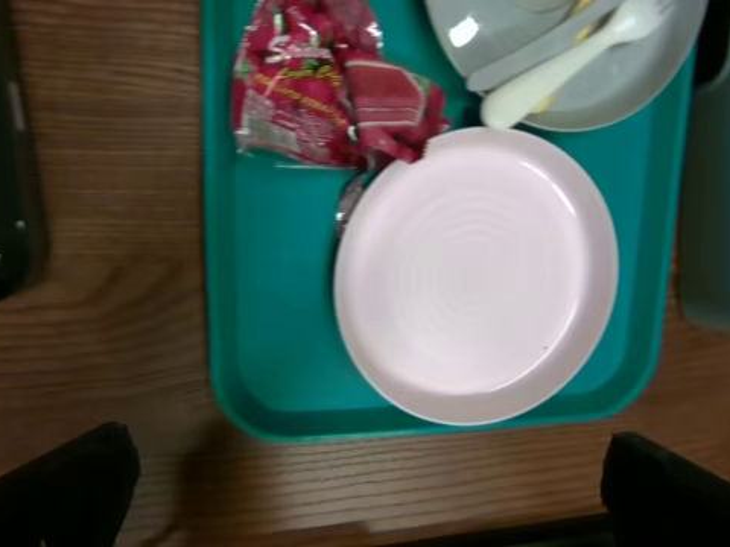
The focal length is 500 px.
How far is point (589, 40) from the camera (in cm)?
29.1
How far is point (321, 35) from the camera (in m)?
0.26
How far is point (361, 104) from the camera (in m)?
0.26
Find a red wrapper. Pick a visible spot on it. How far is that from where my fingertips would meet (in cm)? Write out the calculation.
Where the fingertips would meet: at (366, 449), depth ≈ 9.5 cm
Red wrapper: at (333, 108), depth ≈ 26.6 cm
Forward = object depth - fingertip depth = 26.6 - 9.5 = 17.1 cm
Right of the fingertips ≈ -1.9 cm
Down from the fingertips ≈ -12.3 cm
Distance = sqrt(forward^2 + right^2 + down^2) = sqrt(17.1^2 + (-1.9)^2 + (-12.3)^2) = 21.1 cm
